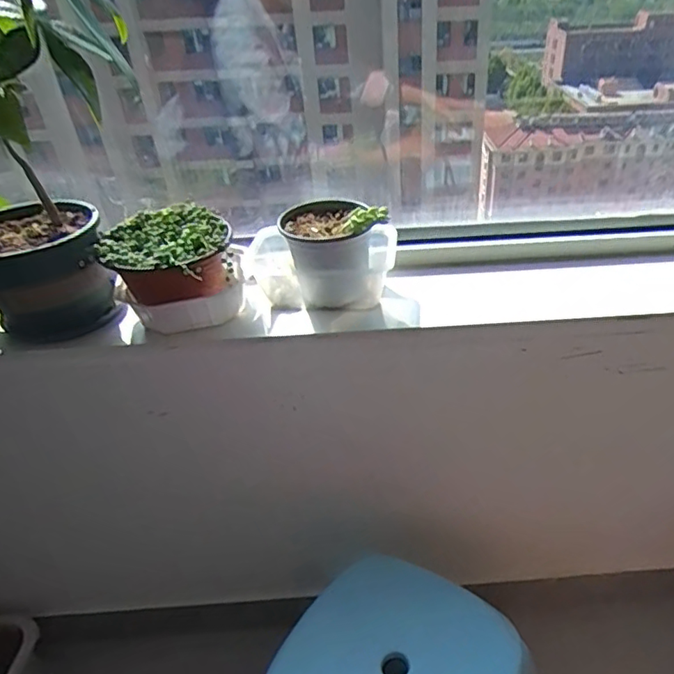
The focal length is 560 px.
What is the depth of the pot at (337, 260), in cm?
63.8
